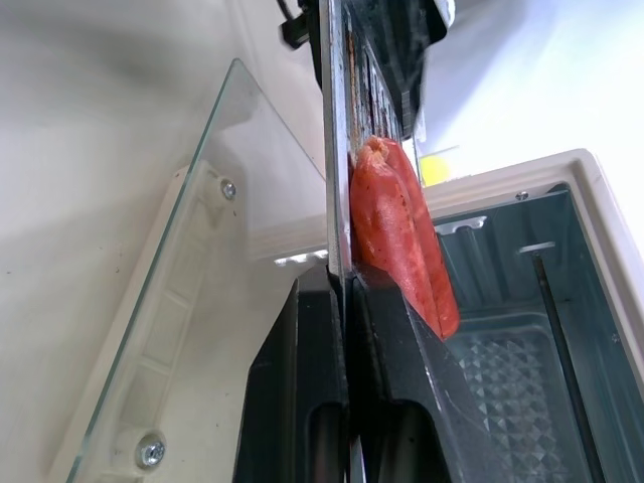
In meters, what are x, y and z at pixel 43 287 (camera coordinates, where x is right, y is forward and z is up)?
(-0.100, 0.143, -0.017)

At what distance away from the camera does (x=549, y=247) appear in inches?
10.48

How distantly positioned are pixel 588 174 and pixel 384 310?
0.21 m

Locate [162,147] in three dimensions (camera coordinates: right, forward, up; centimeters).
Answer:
(-8.4, 21.3, 5.1)

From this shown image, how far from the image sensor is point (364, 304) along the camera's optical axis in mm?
73

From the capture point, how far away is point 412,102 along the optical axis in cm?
17.4

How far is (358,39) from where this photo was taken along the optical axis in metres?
0.15

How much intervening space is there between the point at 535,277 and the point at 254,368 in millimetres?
292

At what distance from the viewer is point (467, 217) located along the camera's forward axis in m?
0.26

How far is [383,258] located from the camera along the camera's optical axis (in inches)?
4.08

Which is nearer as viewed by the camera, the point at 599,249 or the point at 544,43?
the point at 599,249

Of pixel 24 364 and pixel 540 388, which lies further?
pixel 540 388

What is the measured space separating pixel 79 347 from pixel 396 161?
13.4 cm

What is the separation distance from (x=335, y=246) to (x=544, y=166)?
20.3cm

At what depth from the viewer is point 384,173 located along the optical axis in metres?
0.11

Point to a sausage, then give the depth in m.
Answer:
(397, 231), 0.107 m

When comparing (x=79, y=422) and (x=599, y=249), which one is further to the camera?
(x=599, y=249)

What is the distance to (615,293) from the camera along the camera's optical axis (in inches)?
7.65
